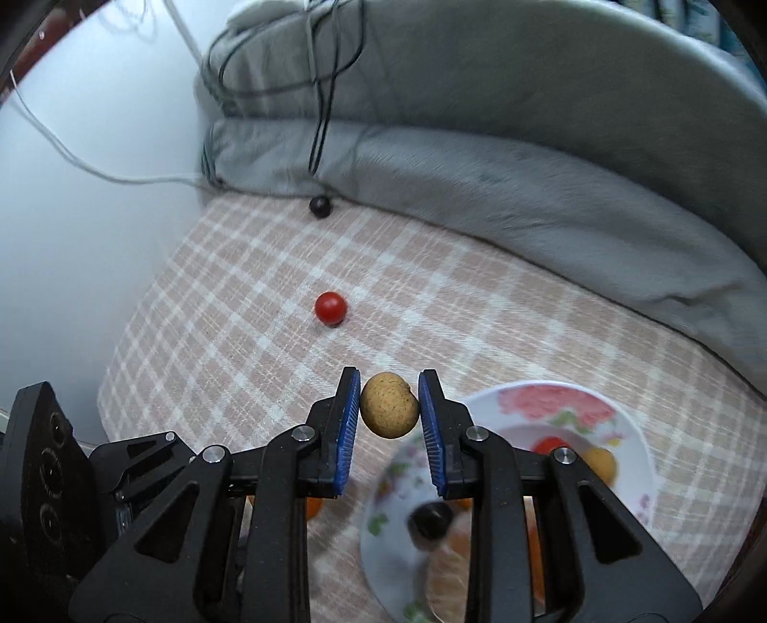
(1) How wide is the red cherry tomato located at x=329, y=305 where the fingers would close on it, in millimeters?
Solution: ~25 millimeters
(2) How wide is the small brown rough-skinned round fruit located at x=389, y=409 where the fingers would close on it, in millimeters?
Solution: ~23 millimeters
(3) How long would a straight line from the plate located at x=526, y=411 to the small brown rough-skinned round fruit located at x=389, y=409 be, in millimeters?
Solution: ~89 millimeters
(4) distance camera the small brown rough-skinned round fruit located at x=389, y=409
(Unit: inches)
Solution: ~4.3 inches
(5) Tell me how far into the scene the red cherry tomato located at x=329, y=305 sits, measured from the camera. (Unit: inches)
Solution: ~8.6 inches
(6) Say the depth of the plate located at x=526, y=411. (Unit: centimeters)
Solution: ~14.7 centimeters
